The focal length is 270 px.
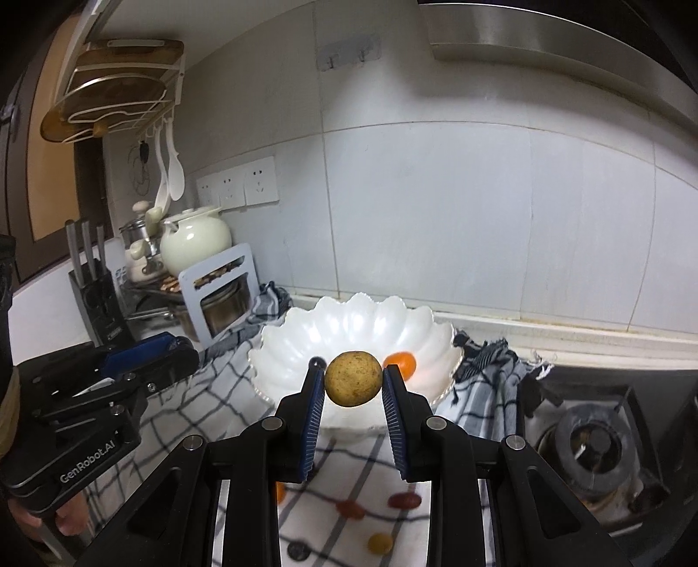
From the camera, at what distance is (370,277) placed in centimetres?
48.4

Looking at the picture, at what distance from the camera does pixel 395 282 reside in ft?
1.536

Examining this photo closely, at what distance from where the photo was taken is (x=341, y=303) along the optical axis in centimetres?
47.3

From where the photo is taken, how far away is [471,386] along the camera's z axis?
1.071 feet

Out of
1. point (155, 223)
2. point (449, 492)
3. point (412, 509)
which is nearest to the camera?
point (449, 492)

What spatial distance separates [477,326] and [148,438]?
0.549 metres

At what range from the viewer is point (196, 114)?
45.3cm

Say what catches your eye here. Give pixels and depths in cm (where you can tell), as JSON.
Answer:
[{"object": "yellowish-brown round fruit", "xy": [353, 379], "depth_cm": 11.4}, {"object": "small dark fruit", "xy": [317, 361]}]

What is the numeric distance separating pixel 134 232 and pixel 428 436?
70.4 cm

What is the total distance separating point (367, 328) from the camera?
1.506ft

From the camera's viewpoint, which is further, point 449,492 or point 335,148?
point 335,148

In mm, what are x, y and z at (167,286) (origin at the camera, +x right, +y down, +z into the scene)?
(-377, -27, 452)

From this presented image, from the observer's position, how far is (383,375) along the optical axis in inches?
4.63

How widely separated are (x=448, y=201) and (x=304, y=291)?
336mm

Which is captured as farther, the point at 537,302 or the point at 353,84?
the point at 537,302

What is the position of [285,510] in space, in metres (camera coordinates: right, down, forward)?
(-0.069, 0.212, 0.204)

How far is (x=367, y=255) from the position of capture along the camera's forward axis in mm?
465

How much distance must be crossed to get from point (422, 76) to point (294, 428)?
1.469 feet
